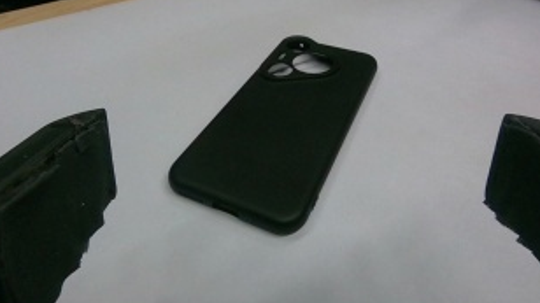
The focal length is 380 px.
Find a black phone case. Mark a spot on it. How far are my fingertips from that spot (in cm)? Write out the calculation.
Where the fingertips would meet: pixel (299, 134), depth: about 11.2 cm
Black phone case: pixel (249, 169), depth: about 19.9 cm
Ahead = object depth - fingertip depth = 19.9 - 11.2 = 8.7 cm
Right of the fingertips: about -1.8 cm
Down from the fingertips: about 2.3 cm
Distance = sqrt(ahead^2 + right^2 + down^2) = sqrt(8.7^2 + (-1.8)^2 + 2.3^2) = 9.2 cm
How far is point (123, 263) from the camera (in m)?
0.171
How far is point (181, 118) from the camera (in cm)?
24.7
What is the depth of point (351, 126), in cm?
23.6
